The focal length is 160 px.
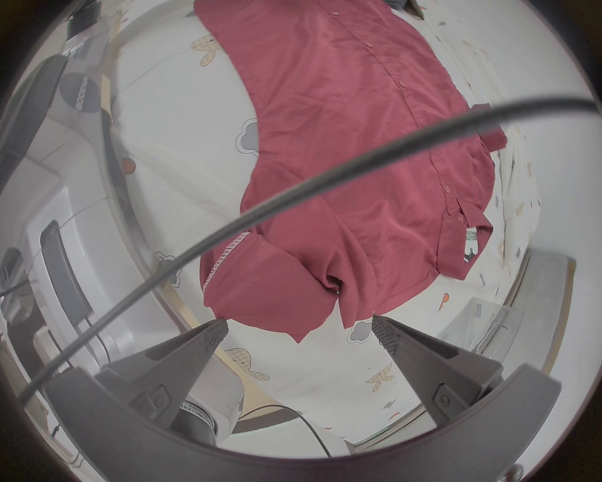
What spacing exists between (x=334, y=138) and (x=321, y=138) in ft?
0.048

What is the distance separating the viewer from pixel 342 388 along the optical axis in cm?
22.4

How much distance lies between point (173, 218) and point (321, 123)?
187mm

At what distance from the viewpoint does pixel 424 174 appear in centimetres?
18.6

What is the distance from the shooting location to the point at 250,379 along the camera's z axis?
19.1cm

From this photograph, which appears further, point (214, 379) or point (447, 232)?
point (447, 232)

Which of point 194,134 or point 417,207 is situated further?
point 417,207

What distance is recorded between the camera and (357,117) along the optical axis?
0.506 ft

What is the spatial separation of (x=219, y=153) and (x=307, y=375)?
0.314 m

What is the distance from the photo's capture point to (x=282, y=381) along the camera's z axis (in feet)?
0.650

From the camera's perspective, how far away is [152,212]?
0.459 ft

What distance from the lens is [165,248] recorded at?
0.486 ft

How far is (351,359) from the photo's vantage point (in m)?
0.214

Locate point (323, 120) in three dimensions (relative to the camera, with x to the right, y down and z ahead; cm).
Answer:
(2.4, -12.8, 14.8)

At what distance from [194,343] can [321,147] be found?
0.185 meters

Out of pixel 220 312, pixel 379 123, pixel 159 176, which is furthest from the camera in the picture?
pixel 379 123

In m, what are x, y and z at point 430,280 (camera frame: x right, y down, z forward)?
(0.207, 0.062, 0.212)

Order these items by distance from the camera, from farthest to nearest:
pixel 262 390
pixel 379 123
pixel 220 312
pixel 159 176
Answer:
pixel 262 390, pixel 379 123, pixel 159 176, pixel 220 312

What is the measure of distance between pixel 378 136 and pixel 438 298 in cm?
29.3

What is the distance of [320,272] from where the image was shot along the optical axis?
0.119 m

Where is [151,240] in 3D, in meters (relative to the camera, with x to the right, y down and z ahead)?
(-0.168, -0.002, 0.144)

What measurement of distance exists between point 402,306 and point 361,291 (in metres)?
0.107

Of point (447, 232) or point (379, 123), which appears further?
point (447, 232)
